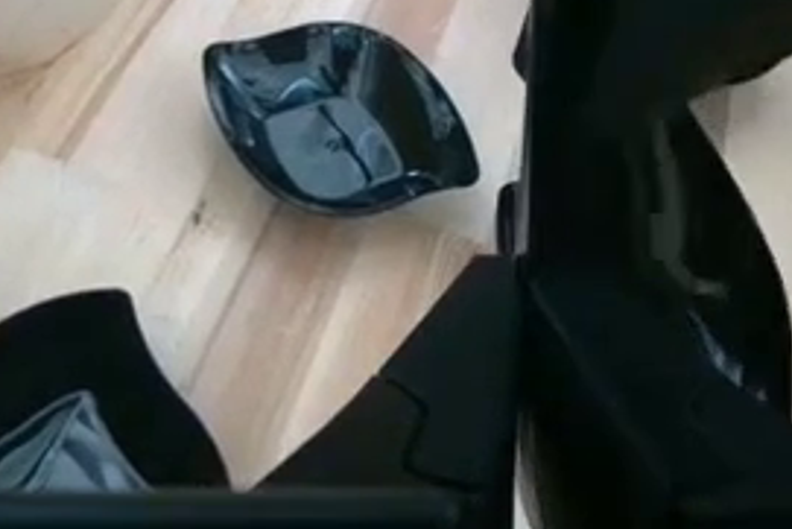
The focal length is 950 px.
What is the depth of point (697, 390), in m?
0.07
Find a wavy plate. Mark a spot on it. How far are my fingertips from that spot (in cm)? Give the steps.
Where the fingertips would meet: pixel (523, 306), depth ≈ 11.0 cm
Wavy plate: pixel (337, 118), depth ≈ 36.4 cm
Forward = object depth - fingertip depth = 36.4 - 11.0 = 25.4 cm
Right of the fingertips ≈ -4.8 cm
Down from the fingertips ≈ -2.8 cm
Straight-line distance = √(forward² + right² + down²) = √(25.4² + (-4.8)² + (-2.8)²) = 26.0 cm
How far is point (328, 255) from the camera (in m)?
0.34
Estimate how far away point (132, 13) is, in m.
0.40
